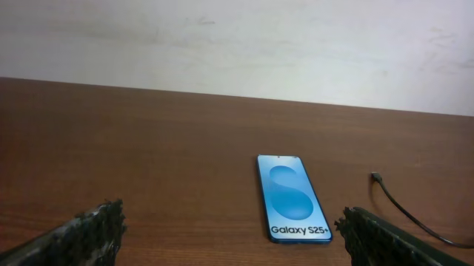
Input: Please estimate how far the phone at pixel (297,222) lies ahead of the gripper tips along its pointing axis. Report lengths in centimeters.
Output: 14.7cm
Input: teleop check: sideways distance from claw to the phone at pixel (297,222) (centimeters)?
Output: 7.4cm to the right
